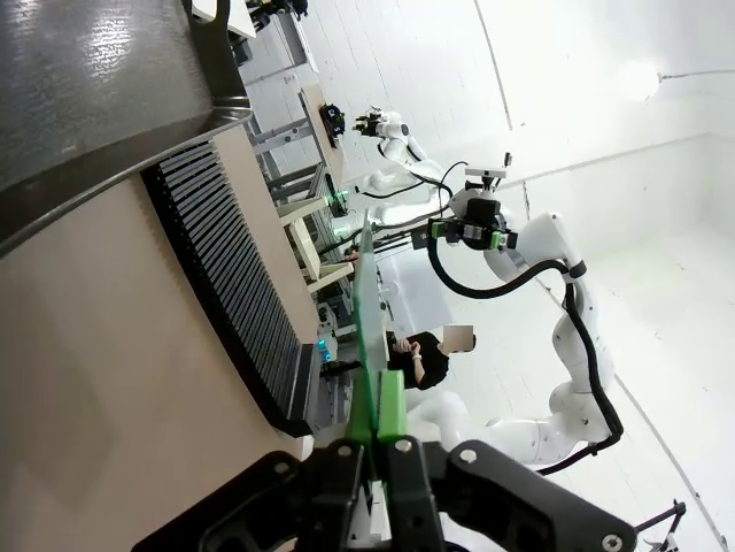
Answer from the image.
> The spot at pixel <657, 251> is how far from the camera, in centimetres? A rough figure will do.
~442 centimetres
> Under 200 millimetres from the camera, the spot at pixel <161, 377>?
no
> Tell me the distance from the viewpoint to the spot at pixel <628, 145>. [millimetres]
~3987 millimetres
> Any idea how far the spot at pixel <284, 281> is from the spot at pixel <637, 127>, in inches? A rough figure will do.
~193 inches
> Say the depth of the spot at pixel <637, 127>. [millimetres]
~3872 millimetres
